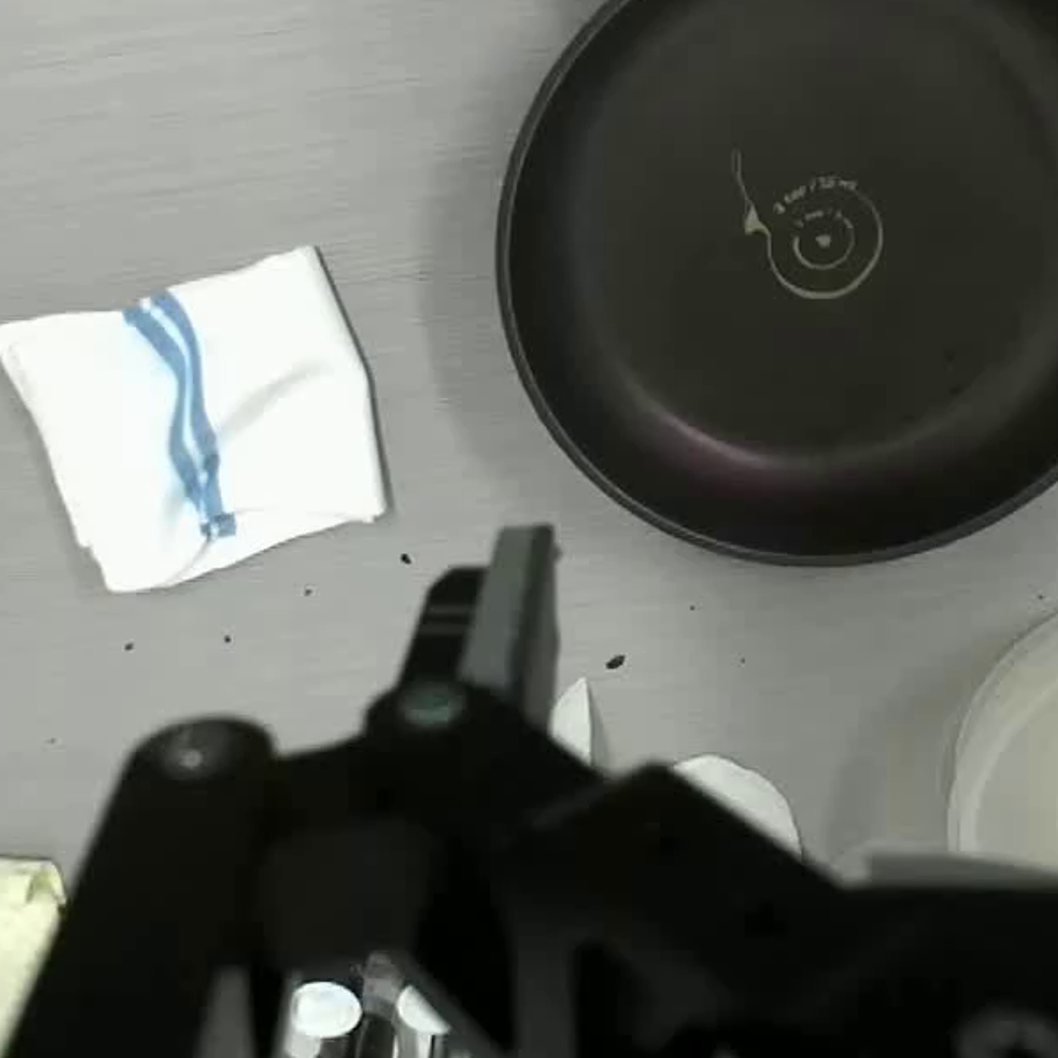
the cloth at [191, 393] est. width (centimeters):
17.3
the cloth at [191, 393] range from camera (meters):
0.657
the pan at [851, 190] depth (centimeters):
62.0
